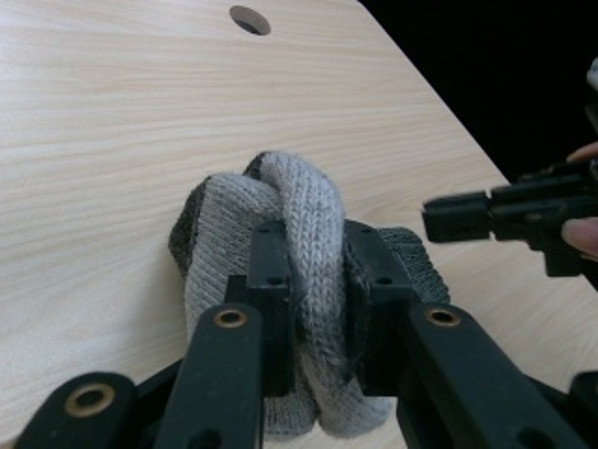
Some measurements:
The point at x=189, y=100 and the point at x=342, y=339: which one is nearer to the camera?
the point at x=342, y=339

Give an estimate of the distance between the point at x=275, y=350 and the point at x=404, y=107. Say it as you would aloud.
forty-nine centimetres

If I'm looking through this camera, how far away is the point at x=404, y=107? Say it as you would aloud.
fifty-two centimetres

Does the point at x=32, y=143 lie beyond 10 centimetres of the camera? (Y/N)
Y

